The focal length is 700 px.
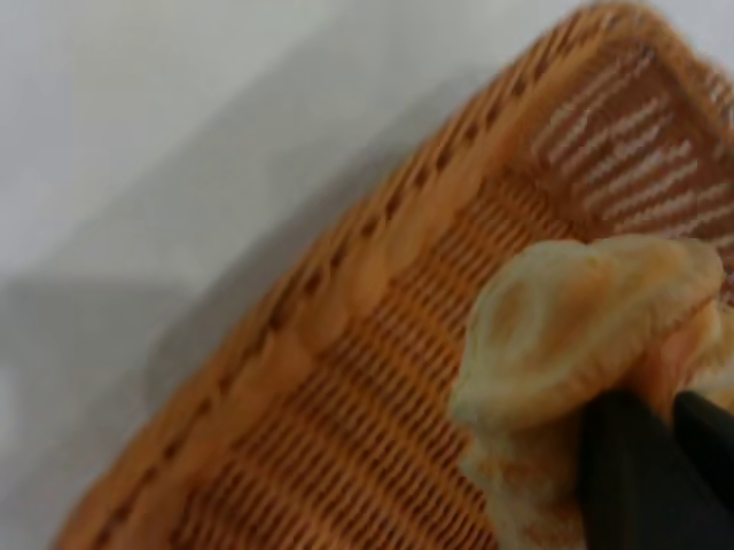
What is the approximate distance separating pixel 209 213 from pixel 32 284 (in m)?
0.073

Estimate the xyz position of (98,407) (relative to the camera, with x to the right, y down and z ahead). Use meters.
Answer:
(-0.107, 0.048, 0.274)

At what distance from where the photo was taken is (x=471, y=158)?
0.860 feet

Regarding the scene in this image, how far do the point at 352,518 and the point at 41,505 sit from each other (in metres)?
0.121

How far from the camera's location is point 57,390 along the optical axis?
26.8 cm

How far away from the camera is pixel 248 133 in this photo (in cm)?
31.0

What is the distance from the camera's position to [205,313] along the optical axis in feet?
0.959

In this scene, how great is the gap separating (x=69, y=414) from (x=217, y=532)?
73 millimetres

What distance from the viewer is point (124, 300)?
28.0 centimetres

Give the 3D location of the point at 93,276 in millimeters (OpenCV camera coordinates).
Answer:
(-110, -3, 276)

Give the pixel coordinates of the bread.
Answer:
(585, 332)

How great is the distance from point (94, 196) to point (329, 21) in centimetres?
13.8

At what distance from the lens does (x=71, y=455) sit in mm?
269

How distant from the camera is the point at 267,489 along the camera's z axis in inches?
11.36

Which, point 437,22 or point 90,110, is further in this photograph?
point 437,22

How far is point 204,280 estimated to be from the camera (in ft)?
0.963

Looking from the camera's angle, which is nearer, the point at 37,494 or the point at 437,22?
the point at 37,494
